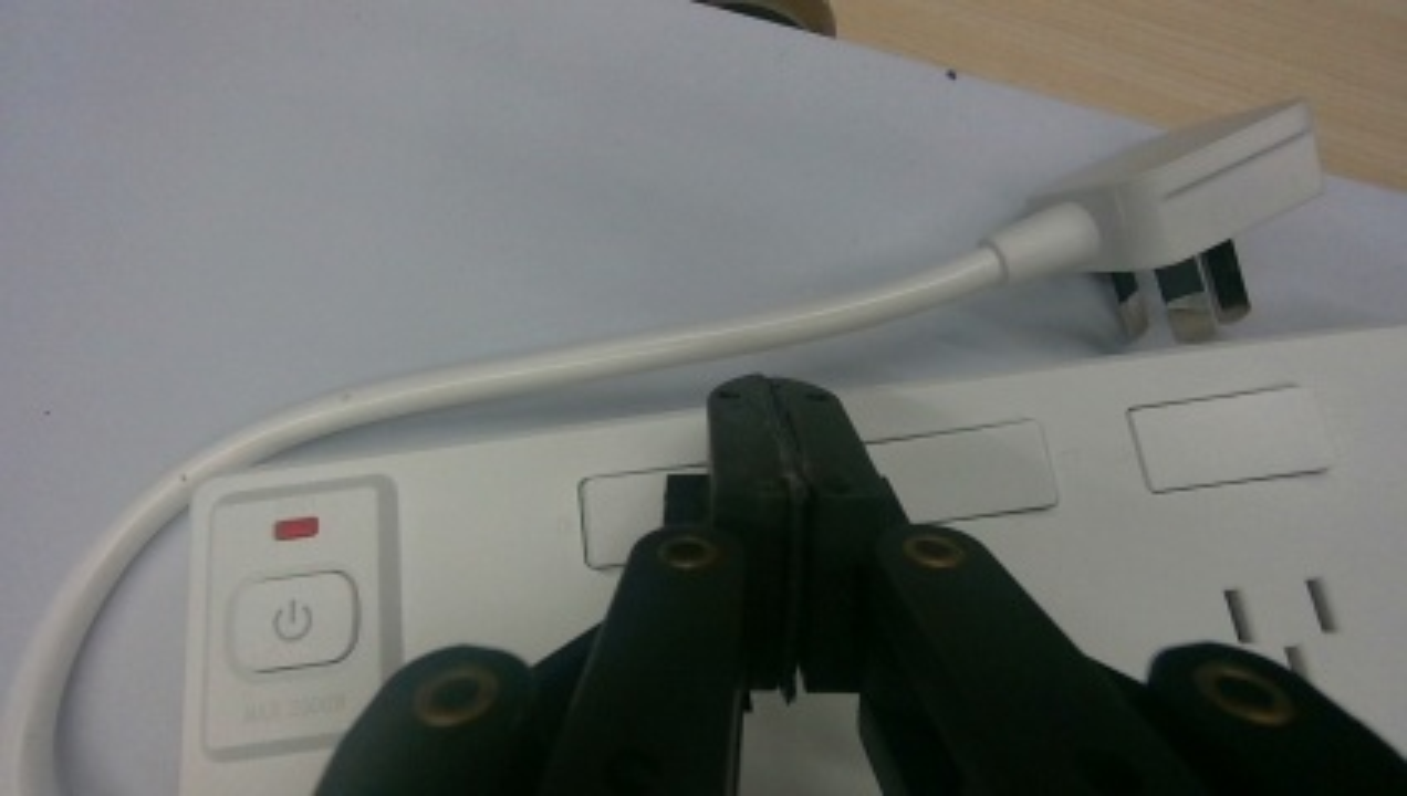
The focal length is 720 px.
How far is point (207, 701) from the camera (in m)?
0.10
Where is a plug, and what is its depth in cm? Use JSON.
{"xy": [1219, 174], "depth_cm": 11.2}
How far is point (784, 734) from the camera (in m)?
0.10
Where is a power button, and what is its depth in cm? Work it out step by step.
Location: (296, 611)
Opposite edges: (234, 629), (356, 615)
Size in pixels = √((356 − 234)² + (629 − 615)²) = 123 px
Actual size ≈ 1.8 cm
Distance from the camera = focal length × actual size / size in pixels = 720 × 1.8 / 123 = 10.5 cm
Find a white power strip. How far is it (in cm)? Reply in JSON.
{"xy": [1176, 482], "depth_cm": 11.1}
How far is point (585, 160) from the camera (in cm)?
15.5
